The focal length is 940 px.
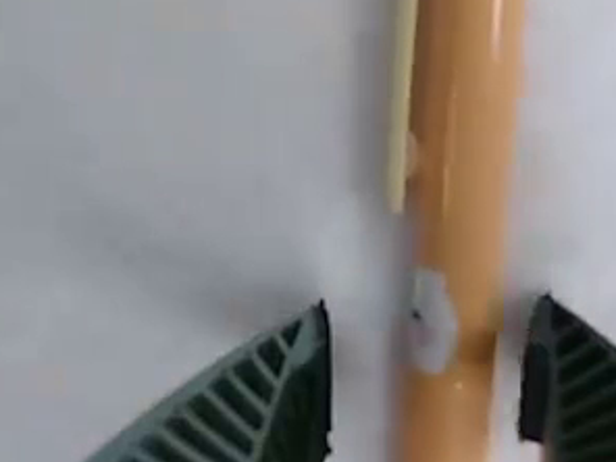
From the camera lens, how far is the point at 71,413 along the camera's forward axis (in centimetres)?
14.0

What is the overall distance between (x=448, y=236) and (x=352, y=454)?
4.0 cm

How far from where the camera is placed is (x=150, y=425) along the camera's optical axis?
10.5cm

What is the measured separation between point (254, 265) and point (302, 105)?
0.023 m

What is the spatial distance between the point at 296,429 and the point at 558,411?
31 mm

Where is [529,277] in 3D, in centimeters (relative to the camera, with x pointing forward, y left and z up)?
(13.4, -3.2, -0.7)

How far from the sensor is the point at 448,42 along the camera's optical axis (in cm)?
12.0

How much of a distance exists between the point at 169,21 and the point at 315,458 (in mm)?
59

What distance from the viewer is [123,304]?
0.134 meters

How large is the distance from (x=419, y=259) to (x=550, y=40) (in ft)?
0.116

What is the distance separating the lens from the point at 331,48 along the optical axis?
0.409ft

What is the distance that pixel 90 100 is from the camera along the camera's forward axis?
0.124 m

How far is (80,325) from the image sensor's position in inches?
5.32

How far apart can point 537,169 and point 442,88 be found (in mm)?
18

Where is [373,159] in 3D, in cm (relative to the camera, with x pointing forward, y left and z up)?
(13.0, -0.9, 1.0)

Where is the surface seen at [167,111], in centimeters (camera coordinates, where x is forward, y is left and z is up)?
(12.5, 1.8, 1.6)

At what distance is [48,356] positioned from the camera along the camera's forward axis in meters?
0.137

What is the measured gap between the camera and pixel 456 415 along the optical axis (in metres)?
0.137
